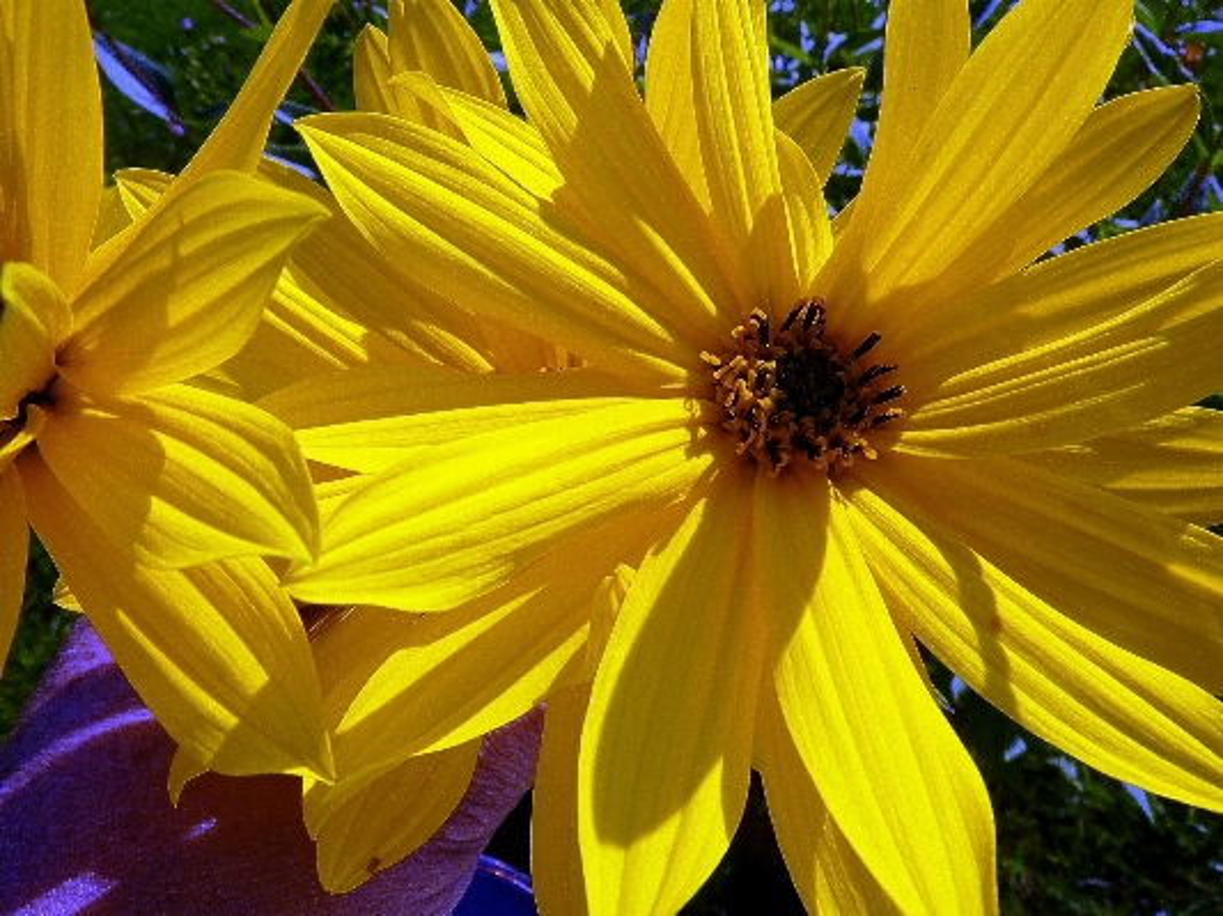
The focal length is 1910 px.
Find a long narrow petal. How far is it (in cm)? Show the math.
Position in the image: (503, 501)
Edges: (287, 584), (700, 423)
Span in the image = √((700 − 287)² + (584 − 423)²) = 443 px
Physical span ≈ 3.2 cm
Distance = focal length × physical span ÷ span in the image = 1910 × 3.2 ÷ 443 = 13.8 cm
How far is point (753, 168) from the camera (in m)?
0.150
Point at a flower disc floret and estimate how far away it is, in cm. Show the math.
Position in the image: (801, 391)
Edges: (700, 354), (889, 421)
Span in the image = √((889 − 700)² + (421 − 354)²) = 201 px
Physical span ≈ 1.6 cm
Distance = focal length × physical span ÷ span in the image = 1910 × 1.6 ÷ 201 = 15.2 cm
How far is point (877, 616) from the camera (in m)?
0.144
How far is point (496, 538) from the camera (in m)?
0.135
